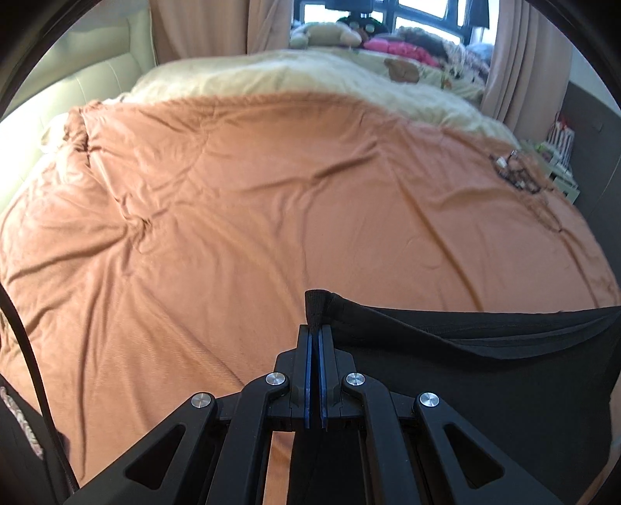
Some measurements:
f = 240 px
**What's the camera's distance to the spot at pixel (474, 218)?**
roughly 0.329 m

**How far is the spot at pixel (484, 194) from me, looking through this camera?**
roughly 0.365 m

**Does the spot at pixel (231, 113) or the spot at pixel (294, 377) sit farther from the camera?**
the spot at pixel (231, 113)

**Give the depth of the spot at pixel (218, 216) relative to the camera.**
roughly 0.312 m

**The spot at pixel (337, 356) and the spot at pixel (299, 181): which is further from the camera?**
the spot at pixel (299, 181)

